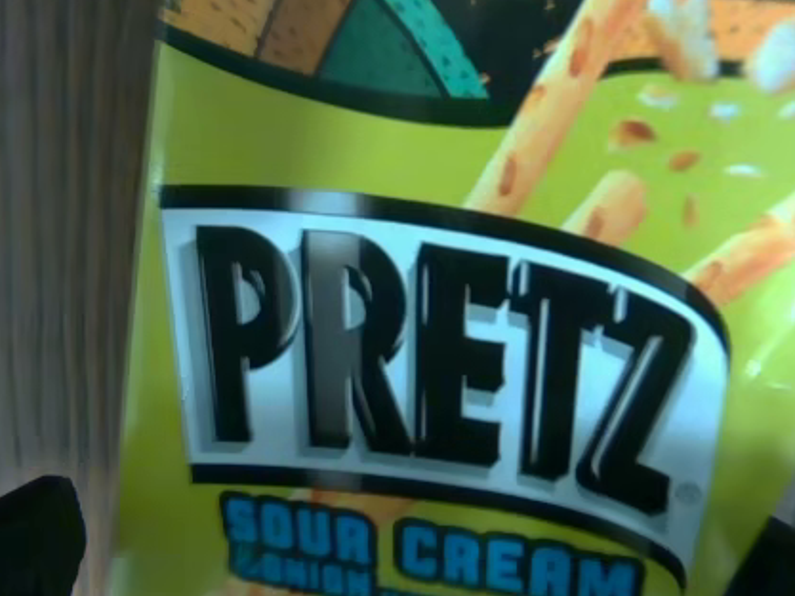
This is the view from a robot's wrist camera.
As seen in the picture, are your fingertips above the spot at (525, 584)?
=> Yes.
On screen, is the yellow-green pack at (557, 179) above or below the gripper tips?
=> Above.
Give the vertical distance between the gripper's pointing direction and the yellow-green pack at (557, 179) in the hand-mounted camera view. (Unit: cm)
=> Up by 5.6 centimeters.
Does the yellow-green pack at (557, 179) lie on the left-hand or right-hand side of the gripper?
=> Right.
